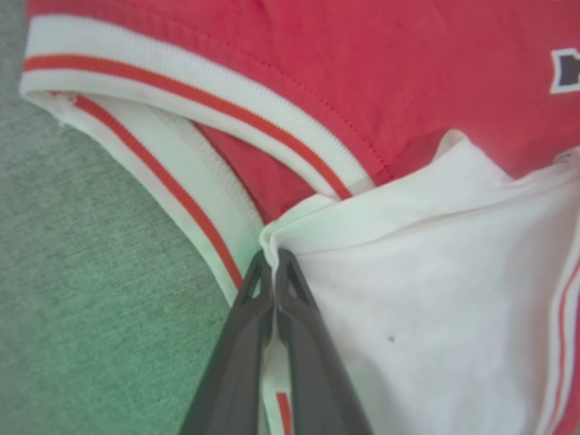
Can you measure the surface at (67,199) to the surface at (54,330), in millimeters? roughly 42 millimeters
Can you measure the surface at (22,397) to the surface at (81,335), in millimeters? roughly 29 millimeters
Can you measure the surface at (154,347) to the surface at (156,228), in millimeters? roughly 40 millimeters
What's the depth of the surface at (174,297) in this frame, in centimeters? roughly 9.5 centimeters
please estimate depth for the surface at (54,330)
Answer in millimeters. roughly 89 millimeters
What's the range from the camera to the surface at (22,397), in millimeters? roughly 89 millimeters
